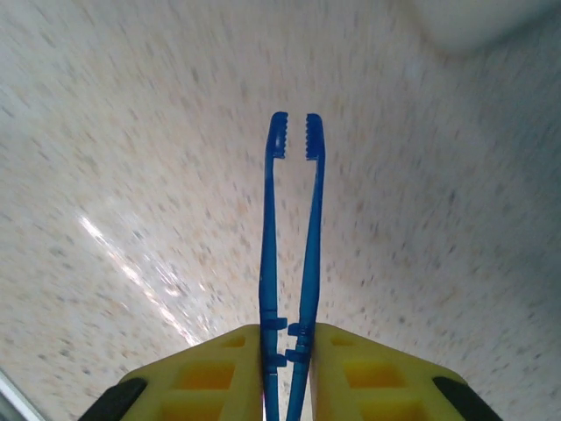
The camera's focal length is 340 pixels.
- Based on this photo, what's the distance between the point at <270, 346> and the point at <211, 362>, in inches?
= 0.8
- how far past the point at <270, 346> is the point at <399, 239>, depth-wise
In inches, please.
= 4.1
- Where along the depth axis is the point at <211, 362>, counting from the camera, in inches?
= 2.8
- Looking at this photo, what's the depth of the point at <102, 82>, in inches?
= 7.3
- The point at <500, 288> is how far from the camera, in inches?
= 7.5
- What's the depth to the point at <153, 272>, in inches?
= 7.5
